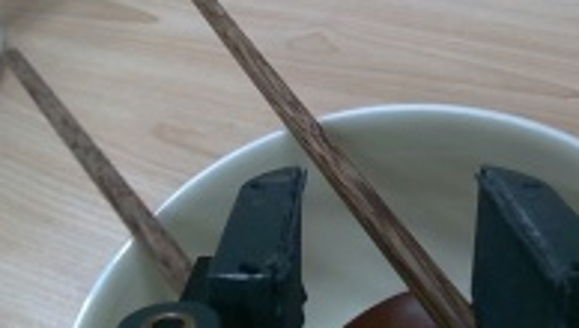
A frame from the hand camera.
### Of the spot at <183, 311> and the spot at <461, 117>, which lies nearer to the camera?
spot at <183, 311>

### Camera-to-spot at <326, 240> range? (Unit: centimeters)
15.7

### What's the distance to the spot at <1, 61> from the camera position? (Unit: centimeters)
28.9

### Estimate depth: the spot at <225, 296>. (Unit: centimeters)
7.3

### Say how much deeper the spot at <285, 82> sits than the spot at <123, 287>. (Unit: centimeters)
12.2

